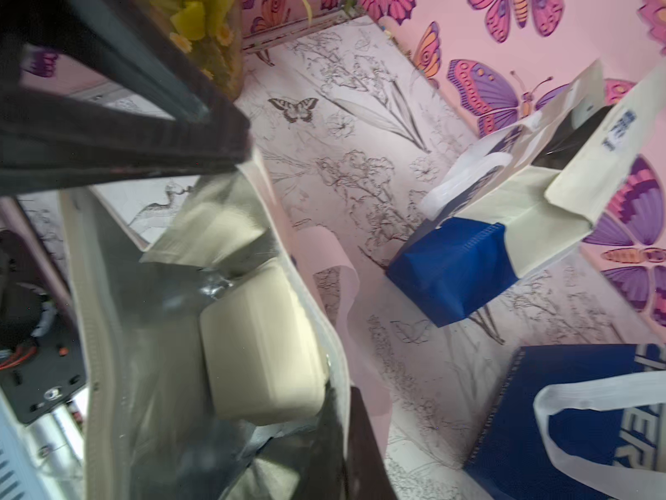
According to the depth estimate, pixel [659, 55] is 37.2 cm from the camera.
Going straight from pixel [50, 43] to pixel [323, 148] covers 44.1 cm.
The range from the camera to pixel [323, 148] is 49.1 cm.
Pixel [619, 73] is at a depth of 40.9 cm.
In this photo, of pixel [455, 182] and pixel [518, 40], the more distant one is pixel [518, 40].
